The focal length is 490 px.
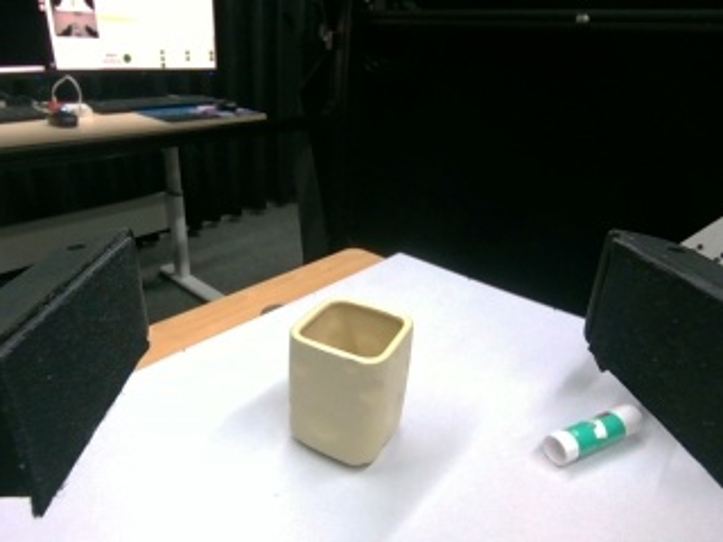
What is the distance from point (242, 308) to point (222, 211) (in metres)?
2.150

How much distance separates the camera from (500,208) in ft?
4.230

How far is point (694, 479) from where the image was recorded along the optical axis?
1.345ft

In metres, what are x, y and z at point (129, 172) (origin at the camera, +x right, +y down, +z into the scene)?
(-1.056, -0.448, 2.170)

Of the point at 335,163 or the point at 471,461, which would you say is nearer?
the point at 471,461

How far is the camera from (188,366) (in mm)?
504

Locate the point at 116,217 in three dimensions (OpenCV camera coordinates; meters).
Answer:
(-0.916, -0.198, 1.774)

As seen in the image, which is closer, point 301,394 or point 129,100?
point 301,394

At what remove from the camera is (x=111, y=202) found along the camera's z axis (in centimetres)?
213.1

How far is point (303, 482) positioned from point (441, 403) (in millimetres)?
161

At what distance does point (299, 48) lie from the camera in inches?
110.04

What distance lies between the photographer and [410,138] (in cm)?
149.2

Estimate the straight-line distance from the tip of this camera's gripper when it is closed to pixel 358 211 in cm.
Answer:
165.2

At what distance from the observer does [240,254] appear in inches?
93.76

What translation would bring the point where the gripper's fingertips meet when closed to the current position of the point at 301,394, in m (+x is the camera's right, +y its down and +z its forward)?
(-0.046, 0.102, 0.277)

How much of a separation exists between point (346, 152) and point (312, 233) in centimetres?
33.1

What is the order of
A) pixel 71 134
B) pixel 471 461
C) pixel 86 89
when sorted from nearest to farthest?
pixel 471 461
pixel 71 134
pixel 86 89

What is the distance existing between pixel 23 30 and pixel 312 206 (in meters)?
1.008

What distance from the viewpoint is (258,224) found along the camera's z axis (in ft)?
9.096

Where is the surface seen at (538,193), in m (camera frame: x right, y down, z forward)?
(0.420, -0.186, 1.195)

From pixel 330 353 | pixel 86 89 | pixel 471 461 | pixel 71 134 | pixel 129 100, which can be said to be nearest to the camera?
pixel 330 353

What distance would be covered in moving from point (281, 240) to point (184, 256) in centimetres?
65.7

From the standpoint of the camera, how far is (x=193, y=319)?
0.619 m

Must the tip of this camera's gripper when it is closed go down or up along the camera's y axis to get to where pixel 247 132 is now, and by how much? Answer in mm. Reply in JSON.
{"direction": "up", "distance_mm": 405}

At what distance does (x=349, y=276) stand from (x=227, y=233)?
201.5 centimetres

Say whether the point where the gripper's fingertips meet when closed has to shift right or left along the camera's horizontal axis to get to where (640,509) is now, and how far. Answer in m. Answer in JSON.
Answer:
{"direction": "right", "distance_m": 0.212}

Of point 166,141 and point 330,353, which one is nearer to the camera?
point 330,353
